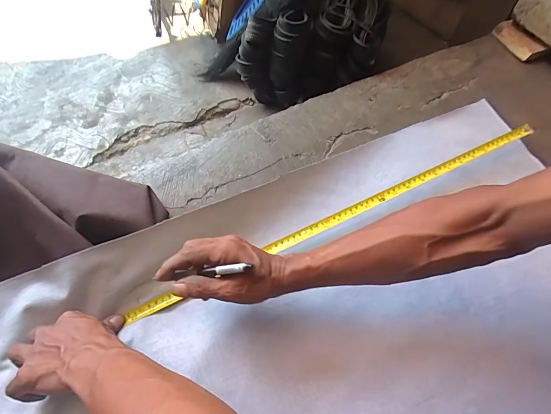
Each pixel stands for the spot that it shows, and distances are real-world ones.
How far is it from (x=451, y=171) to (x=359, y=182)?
146 millimetres

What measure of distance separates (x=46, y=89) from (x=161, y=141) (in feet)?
1.21

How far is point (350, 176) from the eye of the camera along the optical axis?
1.799 ft

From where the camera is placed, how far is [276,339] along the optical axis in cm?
43.8

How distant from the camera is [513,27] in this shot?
2.289 ft

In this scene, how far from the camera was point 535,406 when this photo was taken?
1.307ft

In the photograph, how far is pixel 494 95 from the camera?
0.63 meters

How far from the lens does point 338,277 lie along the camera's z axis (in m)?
0.38

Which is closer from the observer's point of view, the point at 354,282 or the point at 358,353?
the point at 354,282

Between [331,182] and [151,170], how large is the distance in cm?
31.4

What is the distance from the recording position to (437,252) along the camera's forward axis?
13.38 inches

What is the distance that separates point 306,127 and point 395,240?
12.80 inches

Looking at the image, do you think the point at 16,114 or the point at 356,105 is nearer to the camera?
the point at 356,105

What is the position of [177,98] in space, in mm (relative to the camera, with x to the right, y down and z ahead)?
(-248, -274, 821)

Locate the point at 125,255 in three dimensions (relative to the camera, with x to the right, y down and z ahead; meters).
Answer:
(-0.208, 0.067, 0.449)

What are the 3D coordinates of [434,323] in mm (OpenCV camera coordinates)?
(223, 164, 453)

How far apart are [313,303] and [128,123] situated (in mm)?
622

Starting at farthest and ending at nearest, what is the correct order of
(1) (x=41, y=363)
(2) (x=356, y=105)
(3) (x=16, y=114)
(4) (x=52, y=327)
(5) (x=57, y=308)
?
(3) (x=16, y=114), (2) (x=356, y=105), (5) (x=57, y=308), (4) (x=52, y=327), (1) (x=41, y=363)

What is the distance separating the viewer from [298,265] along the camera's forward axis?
0.38m

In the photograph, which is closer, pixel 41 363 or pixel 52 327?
pixel 41 363

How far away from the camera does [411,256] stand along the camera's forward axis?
34.7 cm

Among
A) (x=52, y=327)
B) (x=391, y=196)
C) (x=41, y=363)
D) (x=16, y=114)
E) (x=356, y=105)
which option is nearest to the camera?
(x=41, y=363)

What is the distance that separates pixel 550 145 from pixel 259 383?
638mm
